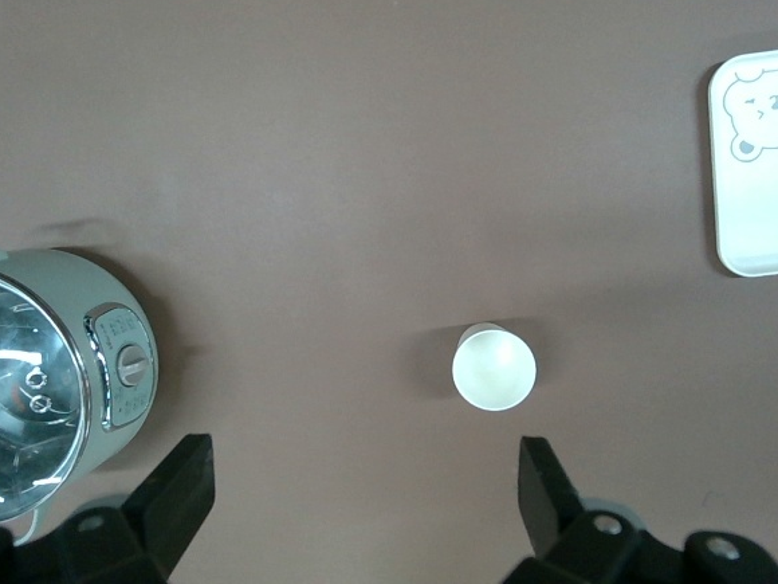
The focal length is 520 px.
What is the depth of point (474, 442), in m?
0.575
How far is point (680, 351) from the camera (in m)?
0.550
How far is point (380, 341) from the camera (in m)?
0.570
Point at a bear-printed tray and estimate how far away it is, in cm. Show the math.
Location: (765, 94)
Opposite edges: (766, 53), (766, 274)
Size in pixels = 274 - 53 = 221 px
True size: about 22.2 cm
Distance = focal length * true size / size in pixels = 520 * 22.2 / 221 = 52.2 cm
